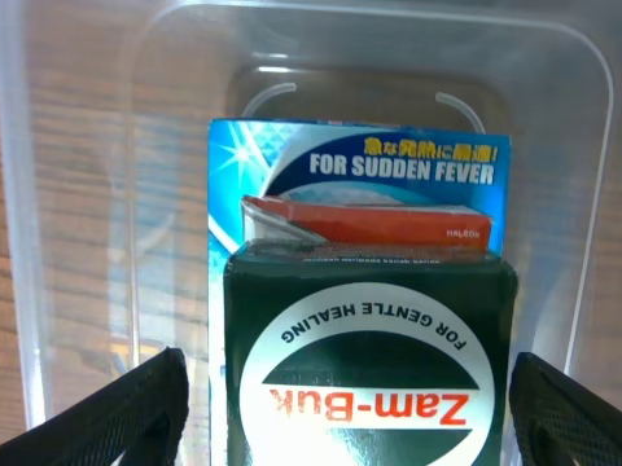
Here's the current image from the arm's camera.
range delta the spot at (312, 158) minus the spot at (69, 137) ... -4.5cm.
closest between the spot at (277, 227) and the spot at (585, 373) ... The spot at (277, 227).
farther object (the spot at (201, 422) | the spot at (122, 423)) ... The spot at (201, 422).
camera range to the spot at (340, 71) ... 16.5cm.
